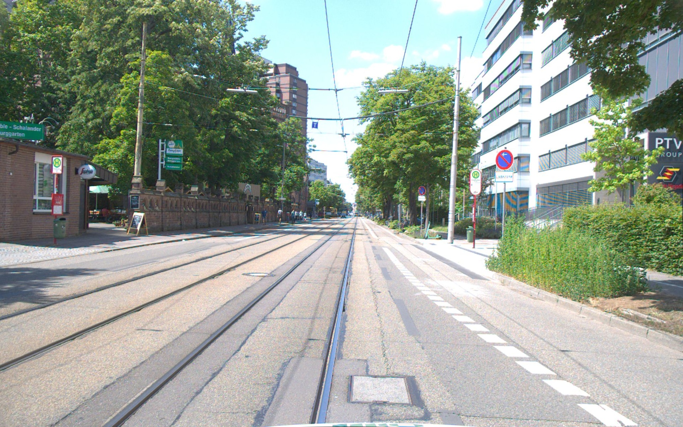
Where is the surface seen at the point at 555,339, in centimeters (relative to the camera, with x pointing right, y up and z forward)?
(273, -162, 751)

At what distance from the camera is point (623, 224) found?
1818 centimetres

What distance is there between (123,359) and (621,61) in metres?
11.2

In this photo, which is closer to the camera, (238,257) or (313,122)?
(238,257)

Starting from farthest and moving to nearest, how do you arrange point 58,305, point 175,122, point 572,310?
point 175,122 > point 572,310 > point 58,305

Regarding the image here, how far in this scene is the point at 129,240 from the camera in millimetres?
26068

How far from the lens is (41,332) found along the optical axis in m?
7.04

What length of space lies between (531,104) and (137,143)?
3738 cm

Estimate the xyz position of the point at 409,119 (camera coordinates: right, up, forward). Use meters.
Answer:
(4.37, 6.00, 39.89)

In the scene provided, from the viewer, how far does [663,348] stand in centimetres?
749

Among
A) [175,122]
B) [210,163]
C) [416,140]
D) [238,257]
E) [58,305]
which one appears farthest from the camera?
[210,163]

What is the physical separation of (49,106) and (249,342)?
53141 millimetres

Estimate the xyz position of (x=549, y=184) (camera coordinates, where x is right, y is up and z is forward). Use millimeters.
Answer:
(17447, 2095, 49588)

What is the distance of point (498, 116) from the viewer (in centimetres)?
6253

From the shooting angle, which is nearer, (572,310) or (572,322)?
(572,322)

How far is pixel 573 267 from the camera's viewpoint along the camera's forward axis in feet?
39.4

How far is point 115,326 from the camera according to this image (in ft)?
24.9

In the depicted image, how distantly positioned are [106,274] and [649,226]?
1515cm

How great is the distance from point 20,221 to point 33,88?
46590 millimetres

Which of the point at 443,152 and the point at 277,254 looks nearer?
the point at 277,254

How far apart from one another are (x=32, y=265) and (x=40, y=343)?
9.57 meters

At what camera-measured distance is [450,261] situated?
21.0 meters

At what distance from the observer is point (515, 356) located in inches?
259
